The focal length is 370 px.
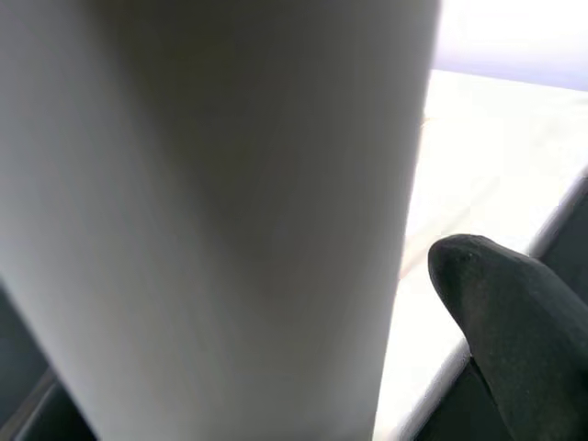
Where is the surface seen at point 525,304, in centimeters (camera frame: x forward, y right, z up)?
(6.5, 4.1, -1.6)

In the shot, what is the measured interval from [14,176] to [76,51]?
0.158ft

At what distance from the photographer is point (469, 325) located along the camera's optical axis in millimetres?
71

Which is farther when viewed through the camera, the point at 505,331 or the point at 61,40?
the point at 505,331

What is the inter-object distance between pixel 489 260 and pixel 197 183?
0.180ft

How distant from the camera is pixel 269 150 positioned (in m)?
0.052

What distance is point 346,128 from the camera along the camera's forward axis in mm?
65

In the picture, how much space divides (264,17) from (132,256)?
0.036 meters

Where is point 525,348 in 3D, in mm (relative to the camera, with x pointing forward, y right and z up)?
(68, 42, -24)

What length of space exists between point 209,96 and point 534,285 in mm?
62

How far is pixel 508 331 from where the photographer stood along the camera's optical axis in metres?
0.067

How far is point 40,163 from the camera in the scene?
0.243 feet

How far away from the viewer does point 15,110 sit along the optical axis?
5.4 cm

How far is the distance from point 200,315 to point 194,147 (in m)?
0.025

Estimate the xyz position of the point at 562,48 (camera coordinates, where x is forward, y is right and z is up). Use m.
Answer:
(0.372, 0.270, 0.167)

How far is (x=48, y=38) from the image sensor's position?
1.76 inches

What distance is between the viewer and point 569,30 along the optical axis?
36.5 centimetres

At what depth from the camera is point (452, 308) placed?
74mm

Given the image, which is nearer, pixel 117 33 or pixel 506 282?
pixel 117 33

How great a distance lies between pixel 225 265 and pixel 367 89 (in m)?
0.043
